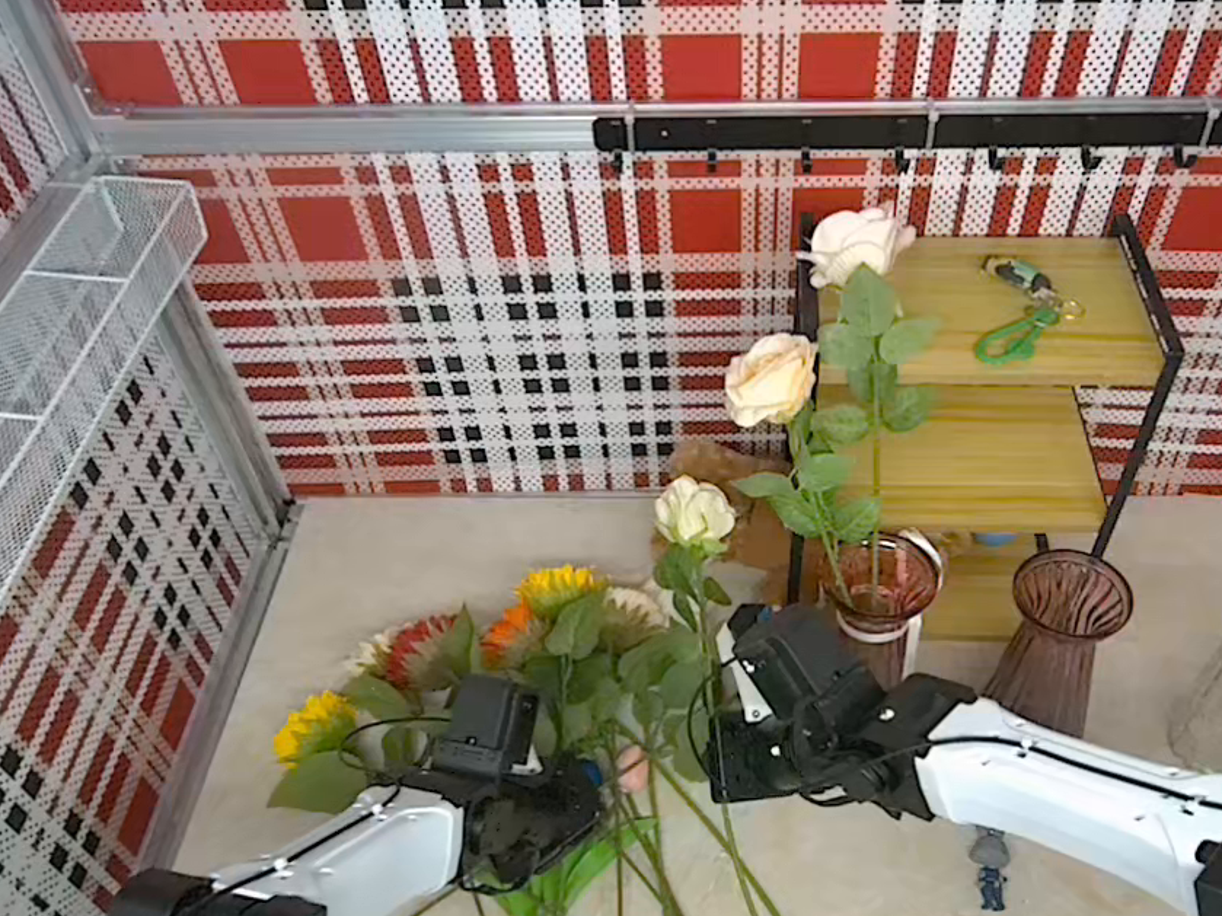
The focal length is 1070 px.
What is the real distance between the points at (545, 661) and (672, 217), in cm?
44.0
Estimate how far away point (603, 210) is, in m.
1.005
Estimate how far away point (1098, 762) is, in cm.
56.7
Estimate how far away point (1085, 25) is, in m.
0.873
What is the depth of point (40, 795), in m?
0.874
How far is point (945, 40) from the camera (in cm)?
88.2
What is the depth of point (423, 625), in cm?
100.3
